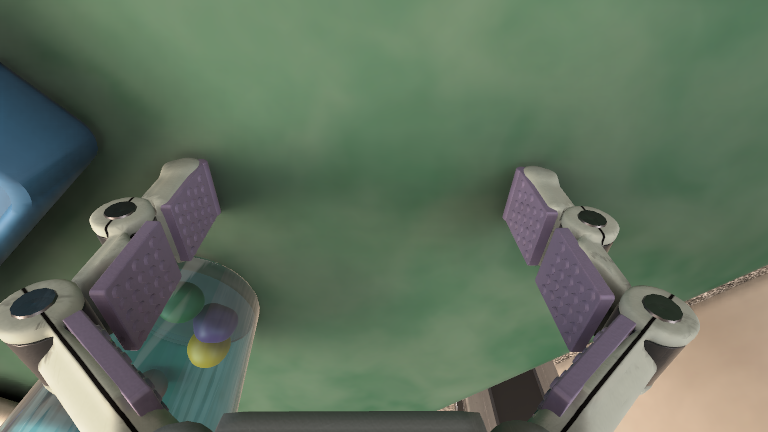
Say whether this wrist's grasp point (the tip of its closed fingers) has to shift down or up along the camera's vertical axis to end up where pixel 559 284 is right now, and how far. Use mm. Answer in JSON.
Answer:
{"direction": "down", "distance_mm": 29}

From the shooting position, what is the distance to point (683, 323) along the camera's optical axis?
0.081 m

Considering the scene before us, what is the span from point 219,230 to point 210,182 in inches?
0.98

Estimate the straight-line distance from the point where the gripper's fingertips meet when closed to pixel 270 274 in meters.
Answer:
0.060

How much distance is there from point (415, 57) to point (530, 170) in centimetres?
5.4

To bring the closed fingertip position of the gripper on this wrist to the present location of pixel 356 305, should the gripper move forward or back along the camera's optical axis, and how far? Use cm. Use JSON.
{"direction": "forward", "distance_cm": 3.9}

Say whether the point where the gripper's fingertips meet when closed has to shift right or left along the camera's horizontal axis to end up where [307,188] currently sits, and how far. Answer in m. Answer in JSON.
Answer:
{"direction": "left", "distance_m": 0.021}

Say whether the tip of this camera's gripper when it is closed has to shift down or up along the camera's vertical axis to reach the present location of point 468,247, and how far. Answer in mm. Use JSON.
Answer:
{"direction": "down", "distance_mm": 23}

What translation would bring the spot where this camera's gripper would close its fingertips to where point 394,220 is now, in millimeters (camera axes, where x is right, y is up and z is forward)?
(11, -12, 9)

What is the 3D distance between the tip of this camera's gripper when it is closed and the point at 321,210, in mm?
19

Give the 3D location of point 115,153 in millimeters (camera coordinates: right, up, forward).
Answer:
(-90, 21, 129)

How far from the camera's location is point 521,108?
122 millimetres

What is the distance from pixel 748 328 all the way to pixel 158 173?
188.0 cm

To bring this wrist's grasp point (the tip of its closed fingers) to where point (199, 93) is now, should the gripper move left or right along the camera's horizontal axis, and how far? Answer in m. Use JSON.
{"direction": "left", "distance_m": 0.049}

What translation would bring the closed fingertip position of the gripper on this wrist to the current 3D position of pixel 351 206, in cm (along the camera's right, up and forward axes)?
(-0.5, -0.7, 0.4)

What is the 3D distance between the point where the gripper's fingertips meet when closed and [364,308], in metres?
0.067

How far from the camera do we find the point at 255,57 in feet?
0.364

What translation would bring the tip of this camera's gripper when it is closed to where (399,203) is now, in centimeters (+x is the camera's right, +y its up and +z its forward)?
(1.3, -0.6, 0.4)

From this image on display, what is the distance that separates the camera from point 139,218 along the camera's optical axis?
0.102 meters

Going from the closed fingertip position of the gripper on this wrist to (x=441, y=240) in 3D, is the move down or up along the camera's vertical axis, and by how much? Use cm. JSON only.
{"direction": "down", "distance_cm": 2.0}
